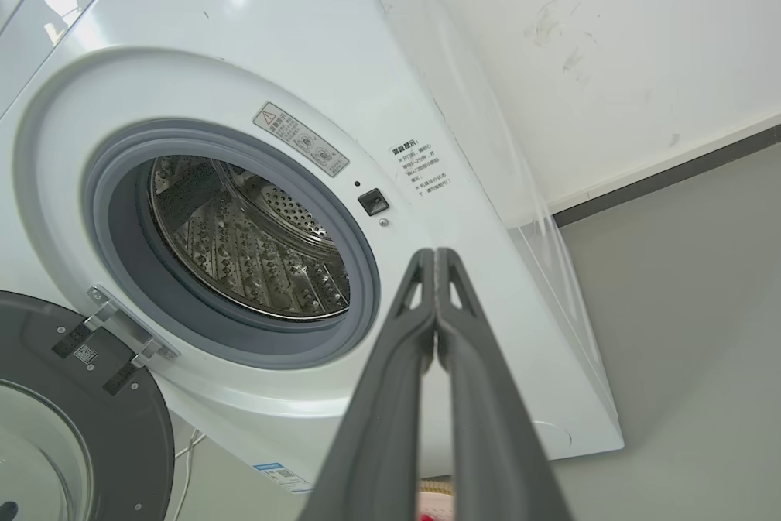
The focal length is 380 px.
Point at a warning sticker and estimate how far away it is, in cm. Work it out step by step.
Position in the image: (272, 119)
Endpoints: (259, 111), (343, 167)
Size in the image = sqrt((343 - 259)^2 + (167 - 111)^2) = 101 px
True size ≈ 8.2 cm
Depth = focal length * true size / size in the image = 380 * 8.2 / 101 = 30.9 cm
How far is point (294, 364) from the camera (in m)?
0.509
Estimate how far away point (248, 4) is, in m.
0.257
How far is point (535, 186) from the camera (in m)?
0.823
